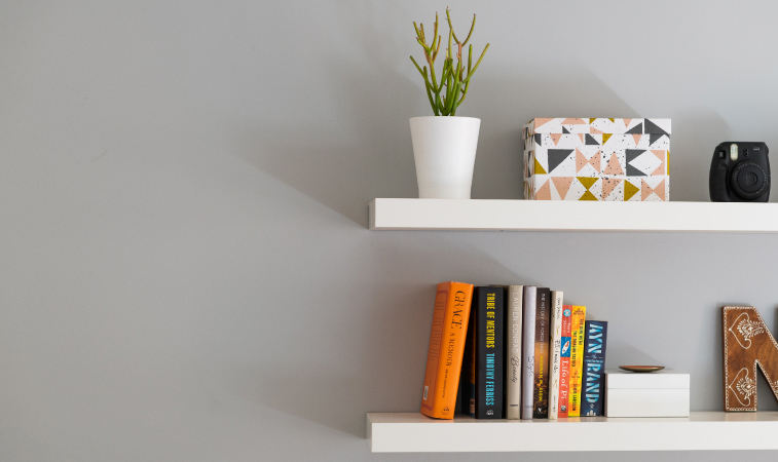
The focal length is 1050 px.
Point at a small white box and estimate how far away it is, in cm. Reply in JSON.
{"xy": [646, 394], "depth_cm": 196.0}
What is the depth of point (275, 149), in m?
2.016
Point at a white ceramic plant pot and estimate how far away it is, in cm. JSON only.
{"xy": [444, 155], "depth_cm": 190.3}
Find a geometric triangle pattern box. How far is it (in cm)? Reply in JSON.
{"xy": [597, 159], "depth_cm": 195.9}
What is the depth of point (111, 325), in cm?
197.6
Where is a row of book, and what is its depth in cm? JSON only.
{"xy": [512, 355], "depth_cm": 191.3}
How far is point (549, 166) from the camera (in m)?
1.954
